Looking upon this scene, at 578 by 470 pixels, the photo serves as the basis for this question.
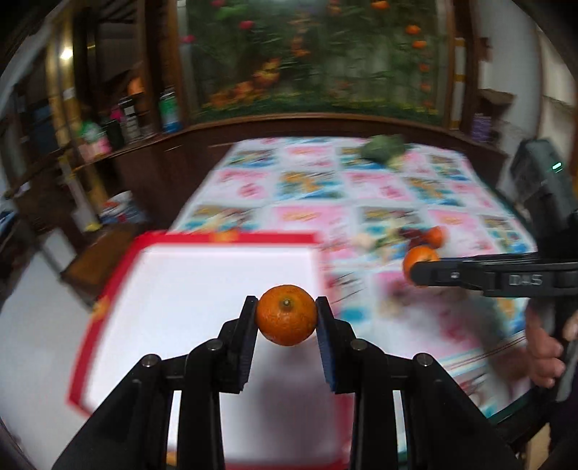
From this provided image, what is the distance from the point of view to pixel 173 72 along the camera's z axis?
945 mm

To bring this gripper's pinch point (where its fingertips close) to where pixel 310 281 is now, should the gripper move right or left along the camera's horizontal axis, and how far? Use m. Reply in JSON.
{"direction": "right", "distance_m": 0.028}

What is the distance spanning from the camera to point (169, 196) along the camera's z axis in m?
1.39

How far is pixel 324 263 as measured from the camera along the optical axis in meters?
0.28

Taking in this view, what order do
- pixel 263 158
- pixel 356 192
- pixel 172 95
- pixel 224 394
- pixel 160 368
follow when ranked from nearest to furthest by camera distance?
pixel 160 368
pixel 224 394
pixel 356 192
pixel 263 158
pixel 172 95

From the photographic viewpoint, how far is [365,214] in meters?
0.35

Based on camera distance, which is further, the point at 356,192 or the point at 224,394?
the point at 356,192

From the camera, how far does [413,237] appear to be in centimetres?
30.5

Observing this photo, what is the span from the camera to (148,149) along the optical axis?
1133mm

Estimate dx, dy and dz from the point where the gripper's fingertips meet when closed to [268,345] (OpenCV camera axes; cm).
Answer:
(-1.7, 6.0, 6.4)

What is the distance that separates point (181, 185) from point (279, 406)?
1559 mm

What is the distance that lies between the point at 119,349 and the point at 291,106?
143.0 centimetres

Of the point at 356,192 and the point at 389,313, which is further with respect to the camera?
the point at 356,192

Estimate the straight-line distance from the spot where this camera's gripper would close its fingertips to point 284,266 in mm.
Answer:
143

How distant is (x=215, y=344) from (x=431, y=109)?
1.70 meters

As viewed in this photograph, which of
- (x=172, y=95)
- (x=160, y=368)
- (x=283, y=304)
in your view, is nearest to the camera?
(x=160, y=368)

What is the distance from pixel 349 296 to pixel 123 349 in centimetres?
26.2

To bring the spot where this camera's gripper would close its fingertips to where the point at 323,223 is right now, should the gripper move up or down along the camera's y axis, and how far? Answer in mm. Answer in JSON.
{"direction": "up", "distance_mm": 68}

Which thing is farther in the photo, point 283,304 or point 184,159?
point 184,159

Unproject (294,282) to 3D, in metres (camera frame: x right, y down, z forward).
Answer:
(0.009, 0.043, 0.254)

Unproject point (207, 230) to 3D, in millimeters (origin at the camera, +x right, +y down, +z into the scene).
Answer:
(-124, -22, 335)

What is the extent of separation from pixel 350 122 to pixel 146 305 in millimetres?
1346

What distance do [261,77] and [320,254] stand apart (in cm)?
127.6

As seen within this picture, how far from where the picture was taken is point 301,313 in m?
0.11

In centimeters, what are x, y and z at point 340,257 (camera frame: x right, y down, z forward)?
(7.1, 1.7, 28.8)

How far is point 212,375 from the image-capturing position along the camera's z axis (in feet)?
0.20

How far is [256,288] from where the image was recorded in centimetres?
24.6
